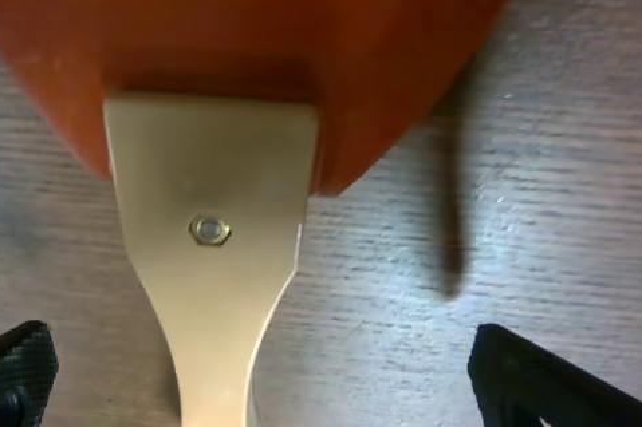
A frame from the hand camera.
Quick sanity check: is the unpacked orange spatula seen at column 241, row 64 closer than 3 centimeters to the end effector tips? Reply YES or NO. NO
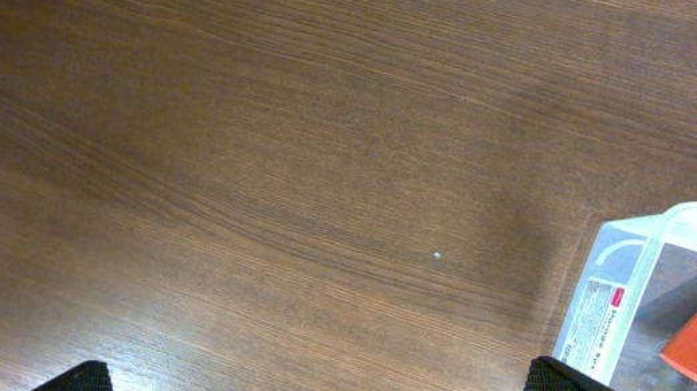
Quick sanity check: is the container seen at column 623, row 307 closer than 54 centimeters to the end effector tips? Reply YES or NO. YES
